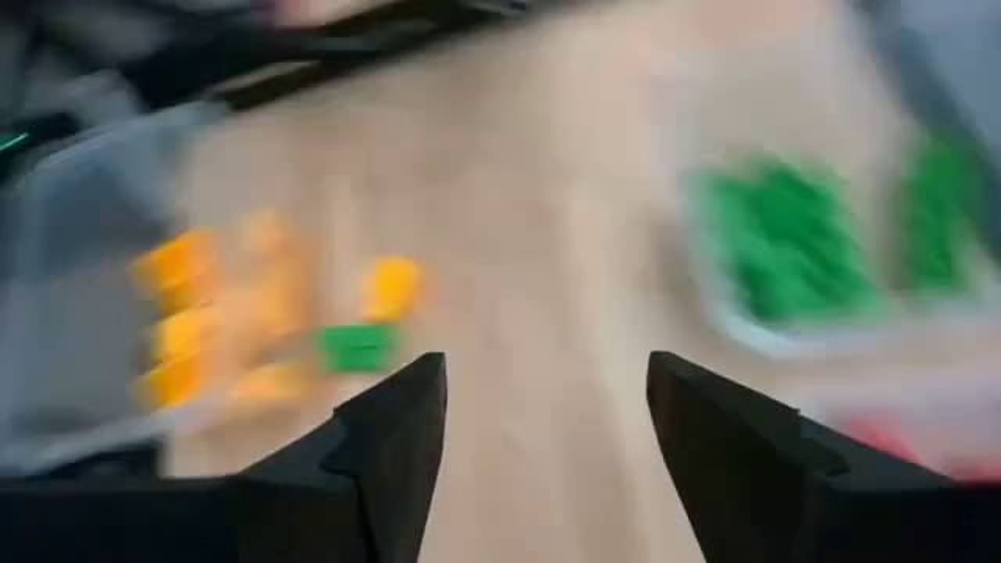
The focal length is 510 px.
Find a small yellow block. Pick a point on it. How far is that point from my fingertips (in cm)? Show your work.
Where the fingertips would meet: at (550, 370), depth ≈ 10.9 cm
Small yellow block: at (394, 279), depth ≈ 46.6 cm
Ahead = object depth − fingertip depth = 46.6 − 10.9 = 35.7 cm
Right of the fingertips ≈ -10.8 cm
Down from the fingertips ≈ -2.3 cm
Straight-line distance = √(ahead² + right² + down²) = √(35.7² + (-10.8)² + (-2.3)²) = 37.4 cm
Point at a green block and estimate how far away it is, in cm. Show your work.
Location: (360, 344)
Opposite edges: (322, 347), (394, 347)
Size in pixels = 394 − 322 = 72 px
Physical size ≈ 6.7 cm
Distance = focal length × physical size ÷ size in pixels = 510 × 6.7 ÷ 72 = 47.5 cm
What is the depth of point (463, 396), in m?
0.425
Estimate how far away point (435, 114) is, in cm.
50.9
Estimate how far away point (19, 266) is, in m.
0.415
